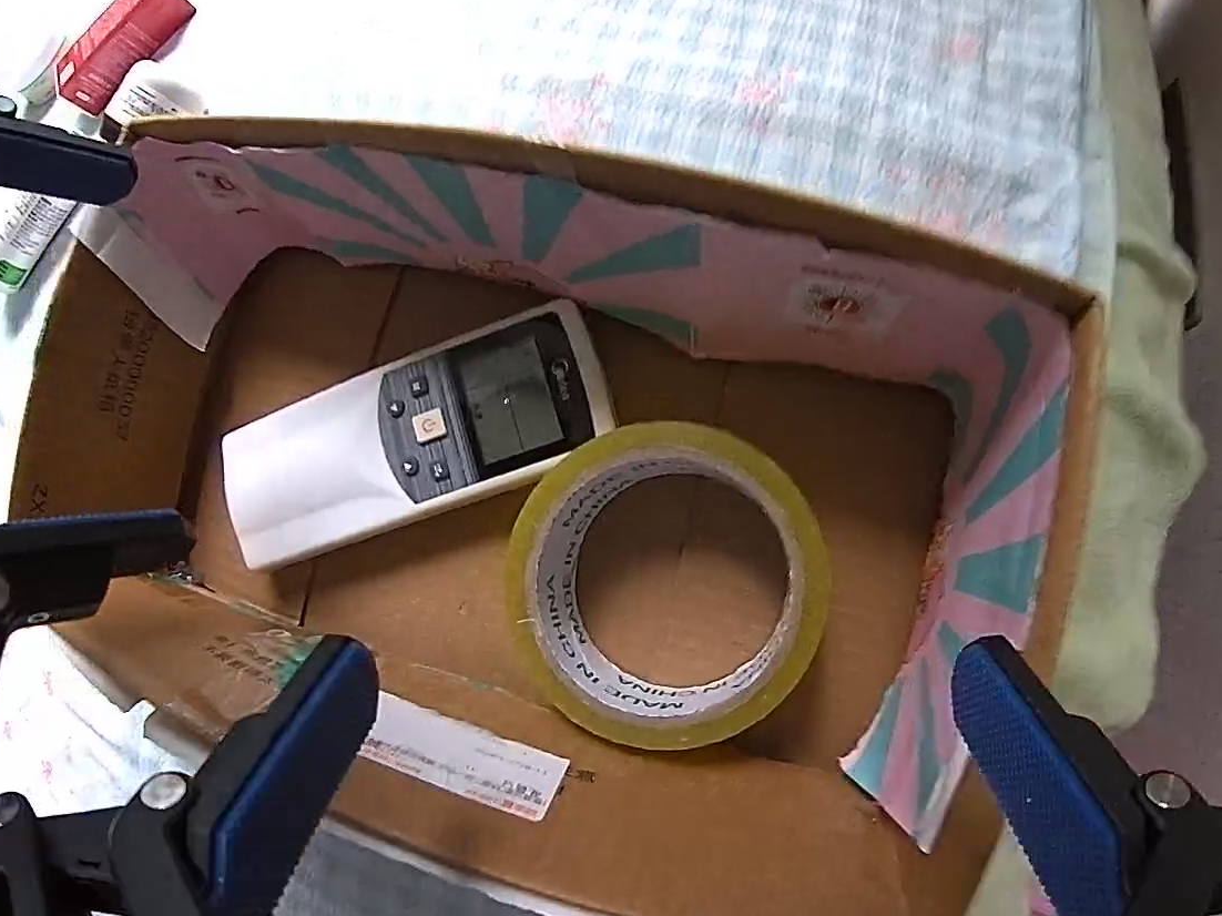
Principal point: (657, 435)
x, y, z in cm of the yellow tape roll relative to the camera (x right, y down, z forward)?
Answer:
[-0.9, 7.7, 19.1]
